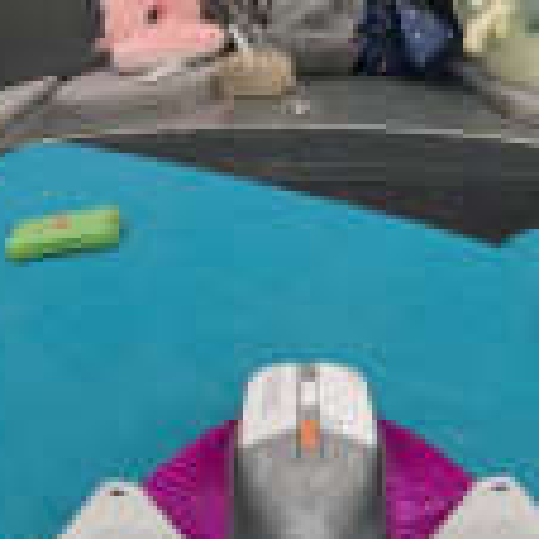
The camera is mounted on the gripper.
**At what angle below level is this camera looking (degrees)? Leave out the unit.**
36

